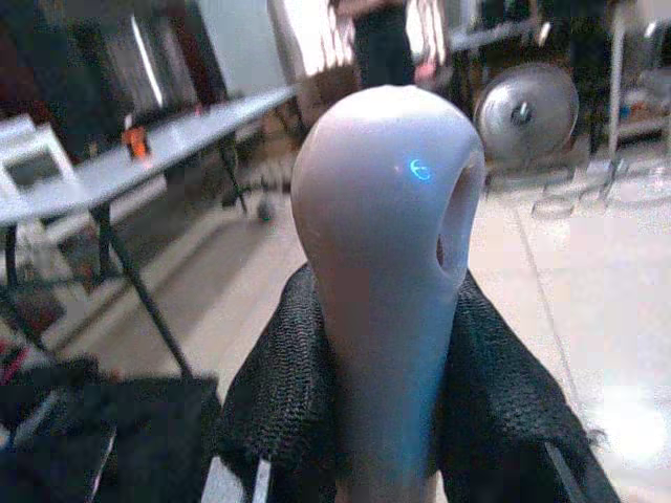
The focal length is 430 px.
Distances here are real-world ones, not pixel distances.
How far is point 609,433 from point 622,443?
27 millimetres

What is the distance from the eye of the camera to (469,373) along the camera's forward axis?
2.62 inches

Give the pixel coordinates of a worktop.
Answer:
(127, 157)

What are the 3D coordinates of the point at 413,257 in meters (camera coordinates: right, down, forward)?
(0.011, 0.001, 0.059)

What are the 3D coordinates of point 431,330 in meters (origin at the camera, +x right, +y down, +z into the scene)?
(0.014, 0.011, 0.061)

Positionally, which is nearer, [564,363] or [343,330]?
[343,330]

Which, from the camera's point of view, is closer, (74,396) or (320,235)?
(320,235)

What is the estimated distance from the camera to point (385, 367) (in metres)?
0.062

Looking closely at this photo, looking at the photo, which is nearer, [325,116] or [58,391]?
[325,116]

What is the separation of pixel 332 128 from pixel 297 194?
11 mm

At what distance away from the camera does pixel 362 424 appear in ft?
0.222

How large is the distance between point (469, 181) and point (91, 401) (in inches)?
44.88

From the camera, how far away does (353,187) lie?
59 millimetres

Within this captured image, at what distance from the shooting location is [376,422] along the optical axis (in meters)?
0.067

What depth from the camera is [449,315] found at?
62mm

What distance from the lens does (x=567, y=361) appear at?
3.391 ft

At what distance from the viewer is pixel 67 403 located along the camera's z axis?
3.293 ft

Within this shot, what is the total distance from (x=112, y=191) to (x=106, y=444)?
56.2 cm
